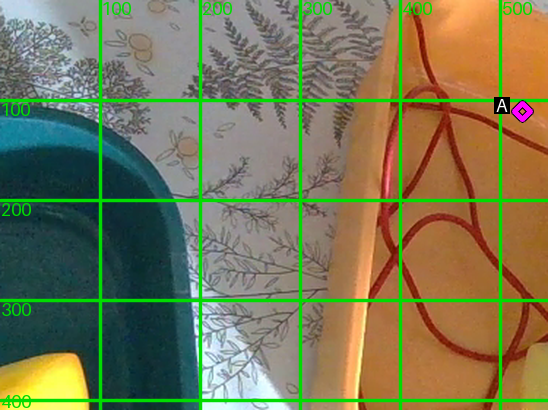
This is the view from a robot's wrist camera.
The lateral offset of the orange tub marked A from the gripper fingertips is 5.2 inches right.
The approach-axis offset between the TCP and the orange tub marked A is 9.7 inches.
